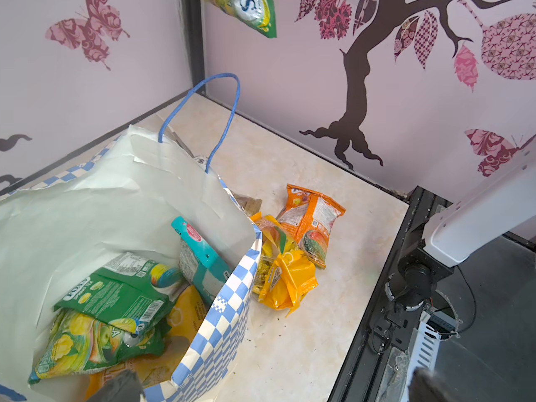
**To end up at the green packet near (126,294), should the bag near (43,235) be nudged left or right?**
right

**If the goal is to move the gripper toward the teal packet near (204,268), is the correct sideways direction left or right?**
left

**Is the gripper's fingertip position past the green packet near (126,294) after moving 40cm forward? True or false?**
true

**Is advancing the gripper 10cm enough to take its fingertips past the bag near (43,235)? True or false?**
false

